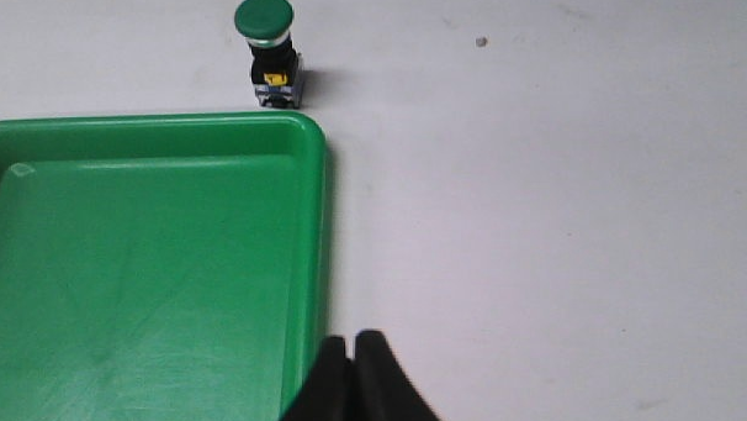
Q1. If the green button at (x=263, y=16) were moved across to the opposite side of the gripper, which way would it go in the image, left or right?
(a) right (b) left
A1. (a) right

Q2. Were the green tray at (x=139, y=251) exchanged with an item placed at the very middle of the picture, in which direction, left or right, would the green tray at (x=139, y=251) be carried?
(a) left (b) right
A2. (b) right

